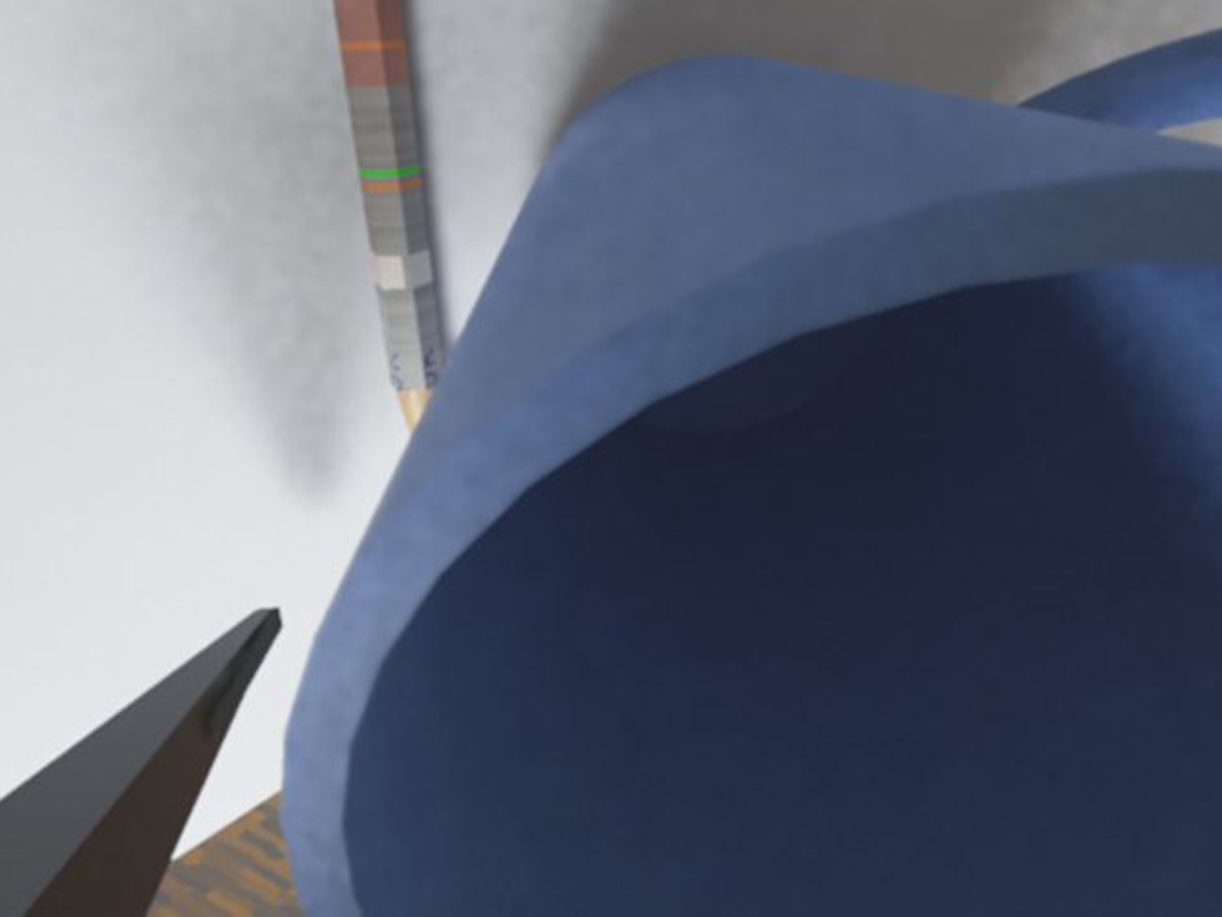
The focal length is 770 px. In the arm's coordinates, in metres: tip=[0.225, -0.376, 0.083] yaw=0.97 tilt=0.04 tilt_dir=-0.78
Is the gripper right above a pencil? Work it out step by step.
Pencil: at (384, 135)
Where the gripper would land: (550, 557)
Gap right in the picture ≈ -0.024 m
Gap up in the picture ≈ 0.089 m
Picture right, in the arm's axes = (cos(yaw), sin(yaw)) = (cos(0.97), sin(0.97)) = (0.565, 0.825)
Picture up, in the arm's axes = (-sin(yaw), cos(yaw)) = (-0.825, 0.565)
Move = gap right × picture right + gap up × picture up = -0.024 × (0.565, 0.825) + 0.089 × (-0.825, 0.565) = (-0.087, 0.030) m
New position = tip + move = (0.225, -0.376) + (-0.087, 0.030) = (0.138, -0.346) m
Length of the move = √((-0.087)² + 0.030²) = 0.092 m
Lined up (within 0.02 m)? 0.092 ≥ 0.02, so no
